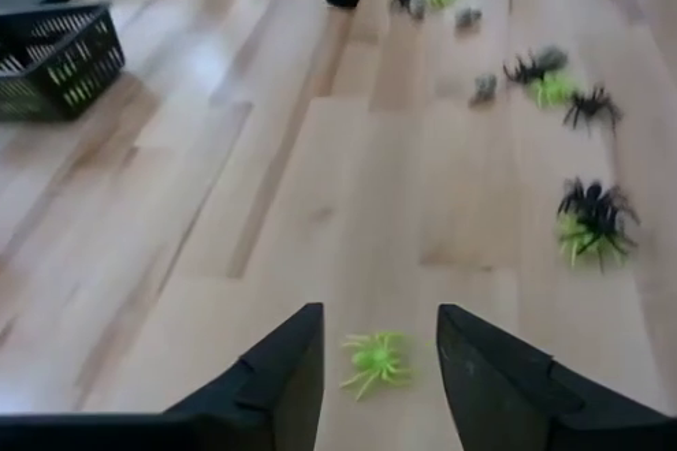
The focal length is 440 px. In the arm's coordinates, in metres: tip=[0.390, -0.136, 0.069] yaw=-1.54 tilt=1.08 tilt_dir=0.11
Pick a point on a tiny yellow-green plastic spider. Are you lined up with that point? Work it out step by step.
Tiny yellow-green plastic spider: pixel (374, 361)
Where the gripper would land if lowered vertically: (399, 426)
Gap right in the image ~ -0.008 m
Gap up in the image ~ 0.027 m
Image right, in the arm's axes = (cos(yaw), sin(yaw)) = (cos(-1.54), sin(-1.54)) = (0.031, -1.000)
Image up, in the arm's axes = (-sin(yaw), cos(yaw)) = (1.000, 0.031)
Move = gap right * image right + gap up * image up = -0.008 * (0.031, -1.000) + 0.027 * (1.000, 0.031) = (0.027, 0.009) m
Target = tip + move = (0.390, -0.136) + (0.027, 0.009) = (0.417, -0.127) m
Length of the move = sqrt(0.027**2 + 0.009**2) = 0.028 m
Lined up (within 0.02 m)? 0.028 >= 0.02, so no
